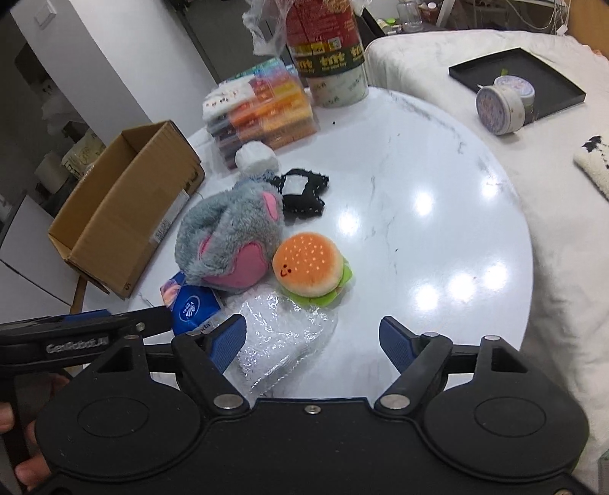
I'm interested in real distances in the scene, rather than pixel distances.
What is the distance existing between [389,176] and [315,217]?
0.275 feet

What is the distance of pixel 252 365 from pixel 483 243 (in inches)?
7.75

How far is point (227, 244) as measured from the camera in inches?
7.84

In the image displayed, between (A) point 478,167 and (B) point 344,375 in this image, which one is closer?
(B) point 344,375

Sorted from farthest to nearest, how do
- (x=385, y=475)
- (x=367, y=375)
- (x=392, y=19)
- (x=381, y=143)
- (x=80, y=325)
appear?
(x=392, y=19) > (x=381, y=143) > (x=367, y=375) > (x=80, y=325) > (x=385, y=475)

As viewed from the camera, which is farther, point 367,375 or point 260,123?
point 260,123

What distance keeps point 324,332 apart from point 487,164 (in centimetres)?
22.7

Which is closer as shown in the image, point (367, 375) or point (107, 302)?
point (367, 375)

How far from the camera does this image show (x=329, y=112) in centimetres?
36.1

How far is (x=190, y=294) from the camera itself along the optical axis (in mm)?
231

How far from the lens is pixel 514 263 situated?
0.183 meters

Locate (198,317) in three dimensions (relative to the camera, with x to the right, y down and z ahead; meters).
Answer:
(-0.094, 0.055, 0.217)

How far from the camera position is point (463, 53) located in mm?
819

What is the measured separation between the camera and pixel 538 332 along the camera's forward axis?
1.255 ft

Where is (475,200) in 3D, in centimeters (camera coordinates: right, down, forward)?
(14.7, -4.5, 22.3)

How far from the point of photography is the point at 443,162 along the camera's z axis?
25.6 centimetres

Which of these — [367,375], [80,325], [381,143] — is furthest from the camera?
[381,143]

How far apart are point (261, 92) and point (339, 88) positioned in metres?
0.105

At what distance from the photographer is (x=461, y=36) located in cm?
90.1

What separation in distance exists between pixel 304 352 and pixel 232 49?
1.882 meters

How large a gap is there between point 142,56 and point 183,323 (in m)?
1.191

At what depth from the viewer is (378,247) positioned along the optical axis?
9.05 inches

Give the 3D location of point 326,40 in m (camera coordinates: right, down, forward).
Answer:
(0.017, -0.255, 0.276)
